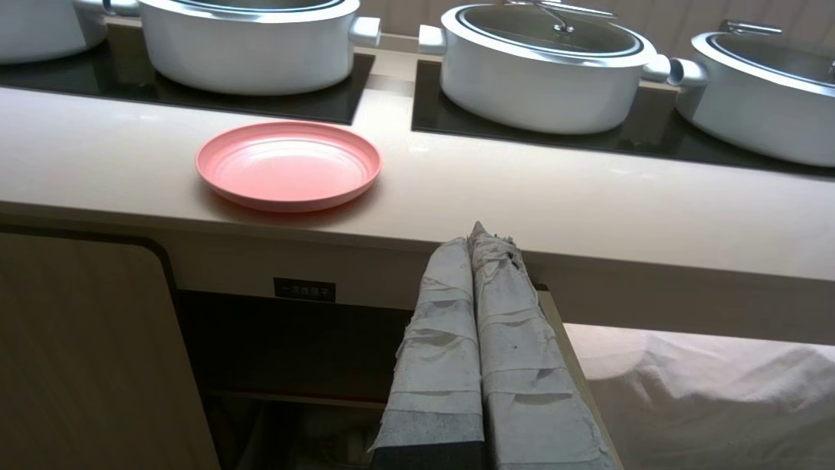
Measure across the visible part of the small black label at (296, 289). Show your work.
Real size ≈ 6.7 cm
Edge pixels: (273, 287), (336, 293)
Size in pixels = √((336 - 273)² + (293 - 287)²) = 63 px
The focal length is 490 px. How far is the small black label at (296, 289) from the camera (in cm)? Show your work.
Distance = focal length × real size / size in pixels = 490 × 6.7 / 63 = 52.1 cm
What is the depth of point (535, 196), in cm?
57.3
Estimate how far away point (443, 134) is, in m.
0.675
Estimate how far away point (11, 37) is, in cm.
66.6
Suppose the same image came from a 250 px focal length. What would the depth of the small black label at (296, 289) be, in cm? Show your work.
Distance = focal length × real size / size in pixels = 250 × 6.7 / 63 = 26.6 cm
